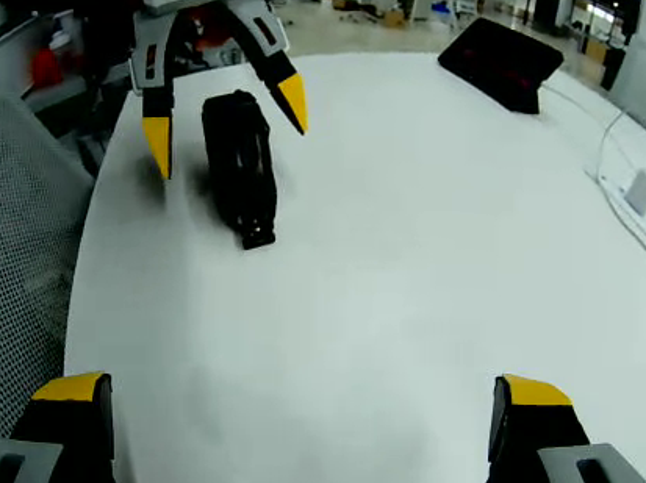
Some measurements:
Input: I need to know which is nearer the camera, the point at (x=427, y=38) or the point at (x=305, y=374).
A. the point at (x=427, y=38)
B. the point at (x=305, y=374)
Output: B
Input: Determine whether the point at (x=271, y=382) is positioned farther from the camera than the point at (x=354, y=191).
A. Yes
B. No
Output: B
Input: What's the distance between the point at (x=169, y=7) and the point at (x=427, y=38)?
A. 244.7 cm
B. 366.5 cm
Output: B
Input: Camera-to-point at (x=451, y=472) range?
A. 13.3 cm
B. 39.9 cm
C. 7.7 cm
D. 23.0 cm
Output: A
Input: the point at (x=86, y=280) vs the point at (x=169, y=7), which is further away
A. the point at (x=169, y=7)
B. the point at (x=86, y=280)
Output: B
